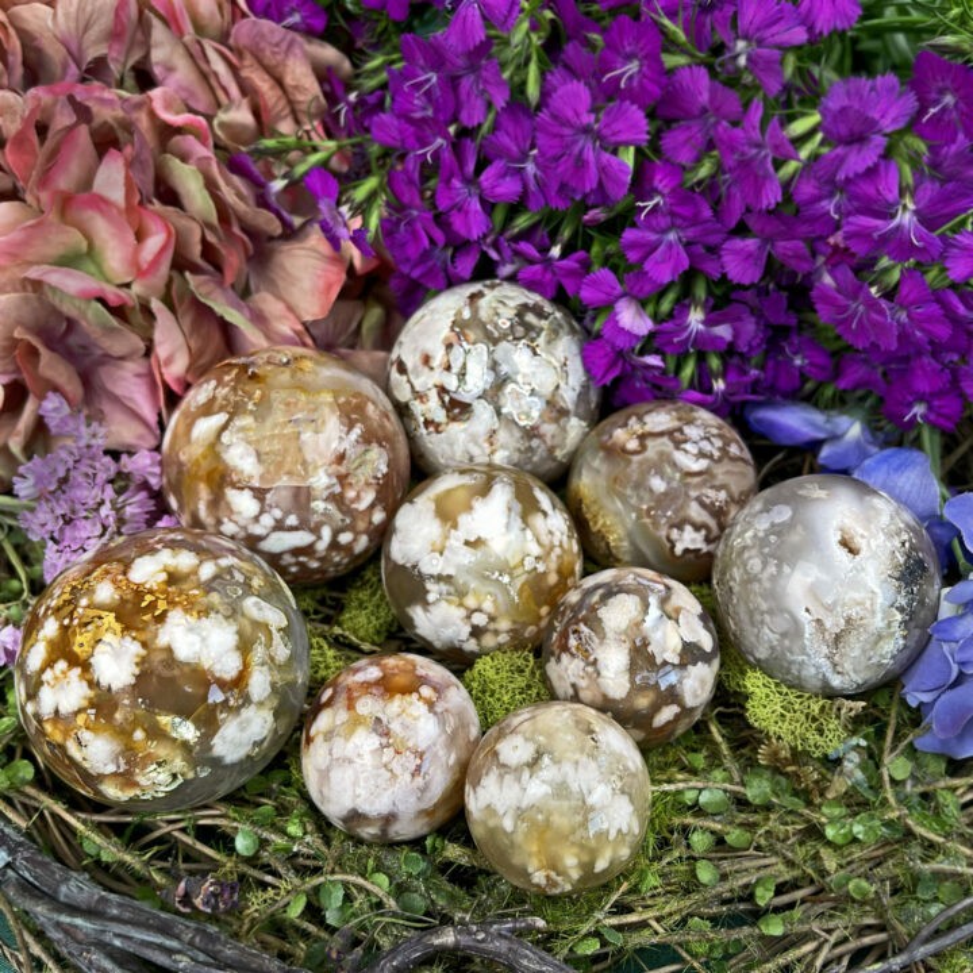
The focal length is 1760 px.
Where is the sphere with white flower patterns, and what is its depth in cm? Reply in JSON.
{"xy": [161, 669], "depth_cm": 39.1}
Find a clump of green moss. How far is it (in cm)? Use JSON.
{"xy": [787, 708], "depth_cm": 42.7}
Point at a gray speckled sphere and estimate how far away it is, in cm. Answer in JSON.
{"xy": [826, 585], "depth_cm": 41.1}
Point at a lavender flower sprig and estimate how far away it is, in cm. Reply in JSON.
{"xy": [84, 489], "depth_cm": 44.4}
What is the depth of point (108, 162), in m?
0.434
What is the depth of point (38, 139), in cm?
43.5
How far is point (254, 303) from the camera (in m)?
0.469
